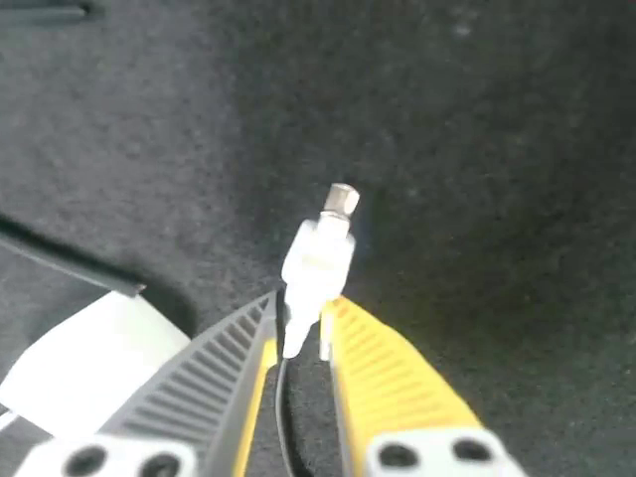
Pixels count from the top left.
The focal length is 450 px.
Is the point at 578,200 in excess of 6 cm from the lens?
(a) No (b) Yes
(b) Yes
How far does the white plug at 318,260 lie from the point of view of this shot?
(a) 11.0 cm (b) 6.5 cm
(a) 11.0 cm
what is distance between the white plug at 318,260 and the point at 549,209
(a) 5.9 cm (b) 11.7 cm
(a) 5.9 cm
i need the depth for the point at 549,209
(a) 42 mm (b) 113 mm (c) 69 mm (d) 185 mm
(b) 113 mm
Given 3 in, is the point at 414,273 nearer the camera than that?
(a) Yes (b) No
(b) No
